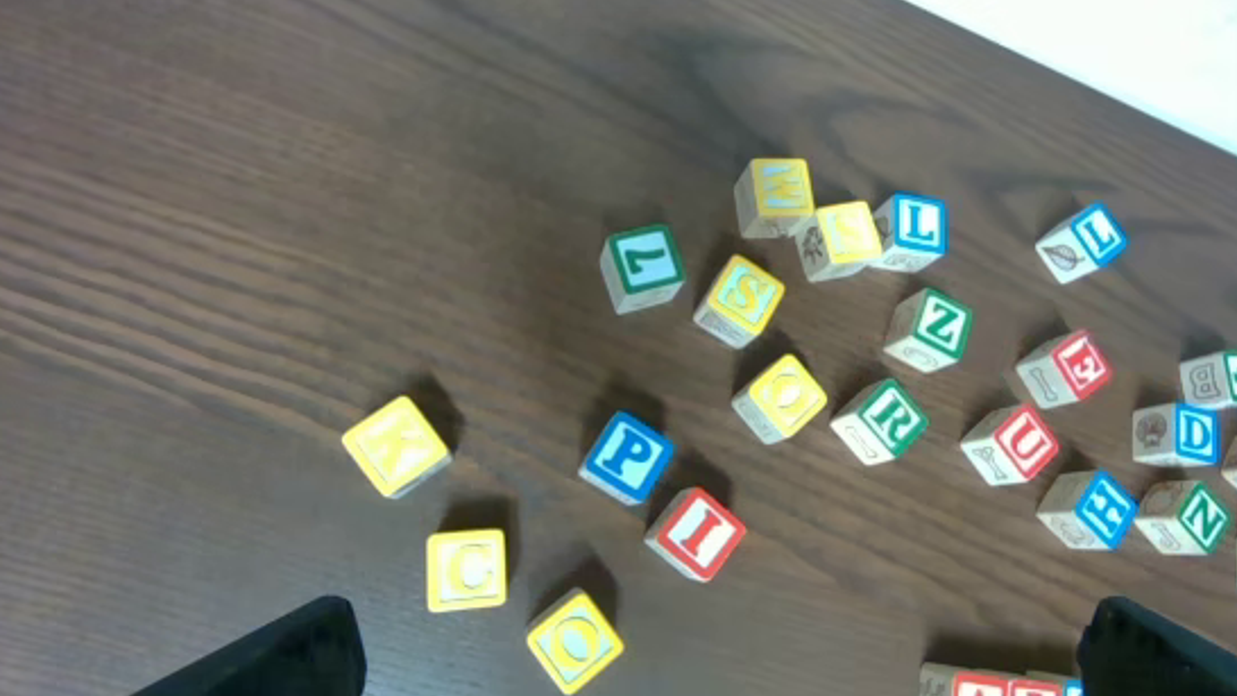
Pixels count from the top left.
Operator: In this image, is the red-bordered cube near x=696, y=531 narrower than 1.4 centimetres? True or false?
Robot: False.
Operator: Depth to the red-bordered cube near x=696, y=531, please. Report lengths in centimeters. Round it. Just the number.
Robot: 32
